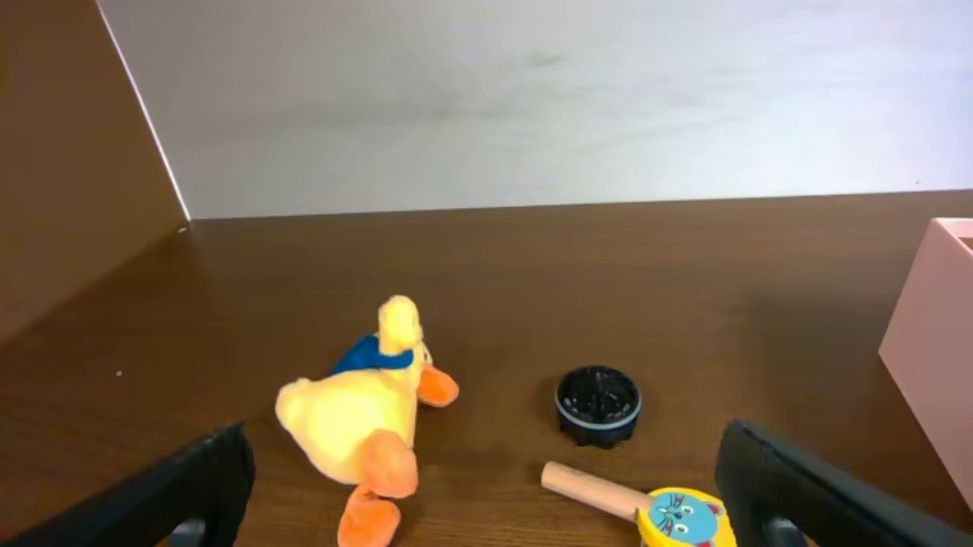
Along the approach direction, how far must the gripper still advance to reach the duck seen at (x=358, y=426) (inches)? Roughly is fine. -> It's 5in.
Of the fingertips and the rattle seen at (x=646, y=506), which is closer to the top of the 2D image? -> The fingertips are nearer the top of the 2D image than the rattle seen at (x=646, y=506).
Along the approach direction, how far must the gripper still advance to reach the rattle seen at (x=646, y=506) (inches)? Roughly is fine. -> It's 4in.
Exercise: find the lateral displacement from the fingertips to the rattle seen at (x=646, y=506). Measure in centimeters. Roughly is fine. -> 8cm right.
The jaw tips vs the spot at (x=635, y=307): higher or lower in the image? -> In the image, the jaw tips appear lower than the spot at (x=635, y=307).
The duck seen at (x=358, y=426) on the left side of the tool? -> yes
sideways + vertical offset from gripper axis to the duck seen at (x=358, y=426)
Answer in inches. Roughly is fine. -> The gripper should go 3in left and 5in down.
